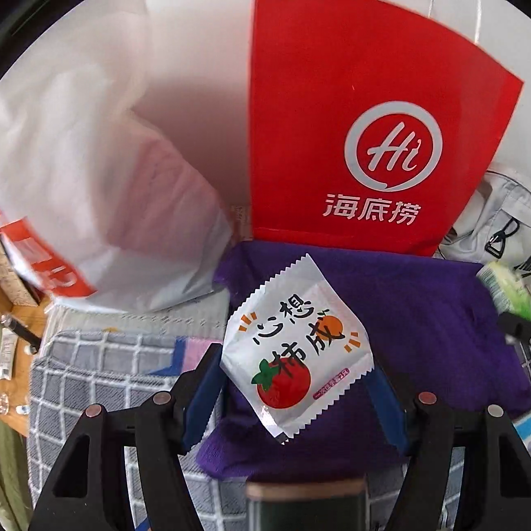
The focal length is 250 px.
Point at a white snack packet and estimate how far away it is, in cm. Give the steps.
Pixel: (297, 347)
Edges: (239, 390), (347, 307)
Span in pixels = √((347 - 239)² + (390 - 307)²) = 136 px
Actual span ≈ 5.6 cm
Depth = focal length · actual span / span in pixels = 250 · 5.6 / 136 = 10.3 cm
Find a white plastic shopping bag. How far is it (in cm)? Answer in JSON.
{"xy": [104, 216], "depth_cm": 10.3}
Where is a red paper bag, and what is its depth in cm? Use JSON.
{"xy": [380, 117], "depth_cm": 14.3}
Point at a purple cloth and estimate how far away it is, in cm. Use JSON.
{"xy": [426, 312], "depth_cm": 26.3}
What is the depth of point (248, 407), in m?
0.17
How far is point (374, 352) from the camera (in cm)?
9.8
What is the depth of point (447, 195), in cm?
20.3
